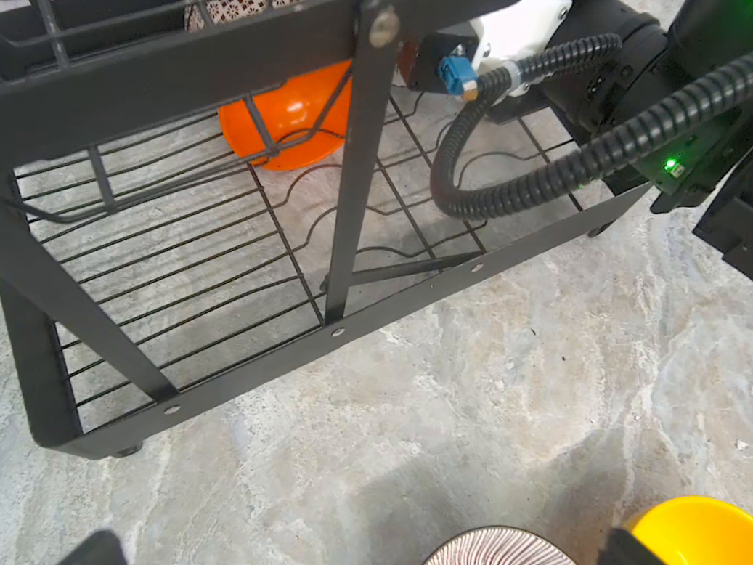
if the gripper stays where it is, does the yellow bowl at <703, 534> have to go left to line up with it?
yes
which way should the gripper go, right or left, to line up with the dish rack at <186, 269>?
left
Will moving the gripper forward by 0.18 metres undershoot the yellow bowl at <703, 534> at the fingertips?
no
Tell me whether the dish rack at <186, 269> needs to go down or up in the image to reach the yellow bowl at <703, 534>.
down
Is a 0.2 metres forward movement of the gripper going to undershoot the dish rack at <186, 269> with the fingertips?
yes
